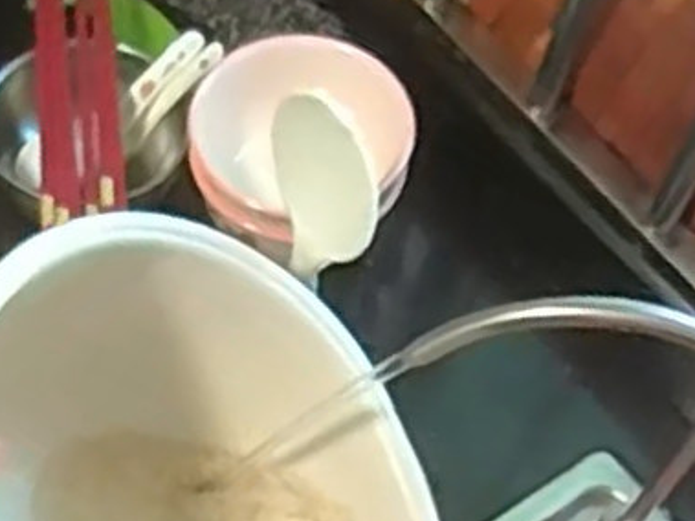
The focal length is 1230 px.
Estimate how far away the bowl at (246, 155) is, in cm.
65.7
